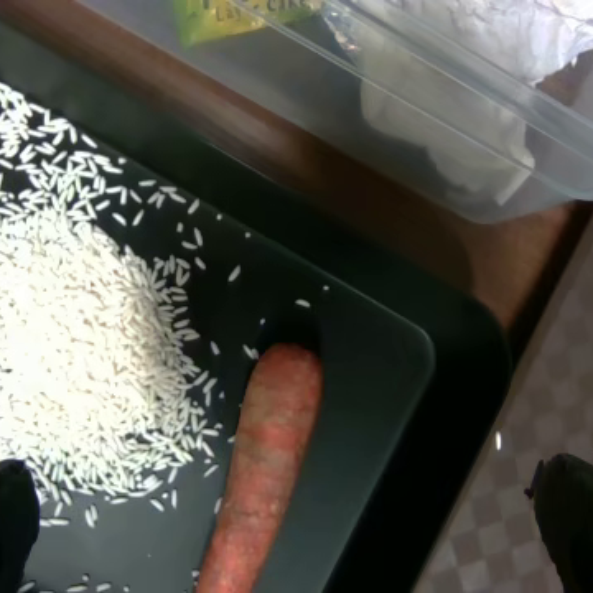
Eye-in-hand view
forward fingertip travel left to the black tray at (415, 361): 0.118 m
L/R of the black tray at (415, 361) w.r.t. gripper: right
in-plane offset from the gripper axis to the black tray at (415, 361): right by 0.056 m, down by 0.050 m
